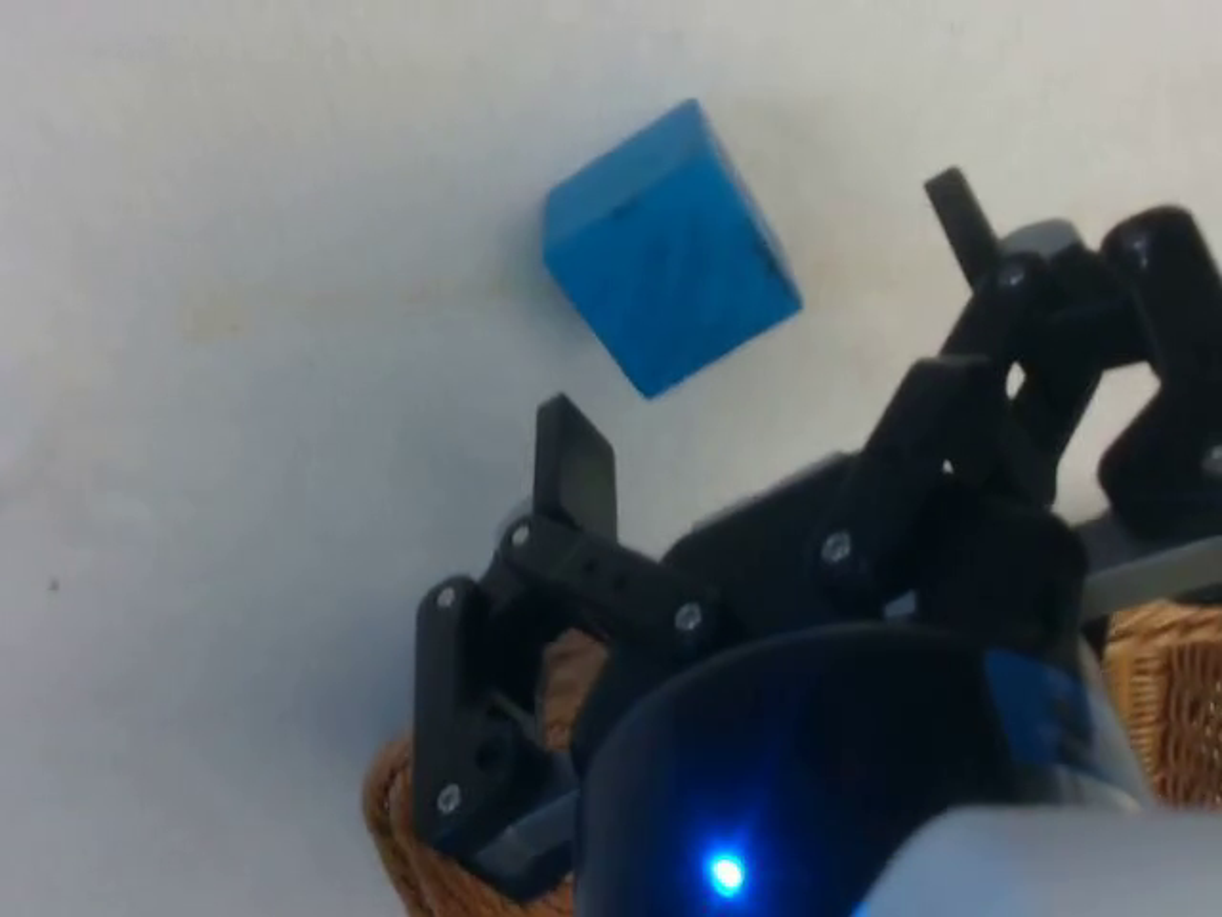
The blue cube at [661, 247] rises 2.0 inches from the work surface.
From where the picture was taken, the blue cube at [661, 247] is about 11.0 inches away.
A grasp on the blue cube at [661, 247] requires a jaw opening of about 2.0 inches.
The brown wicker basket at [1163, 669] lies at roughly 16.1 inches from the camera.
